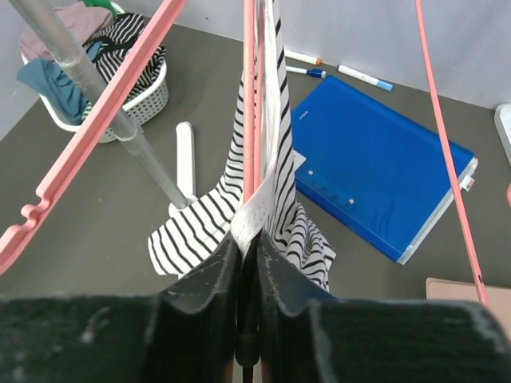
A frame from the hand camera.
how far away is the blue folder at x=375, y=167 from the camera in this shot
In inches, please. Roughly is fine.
22 inches
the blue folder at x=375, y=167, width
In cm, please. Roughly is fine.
33 centimeters
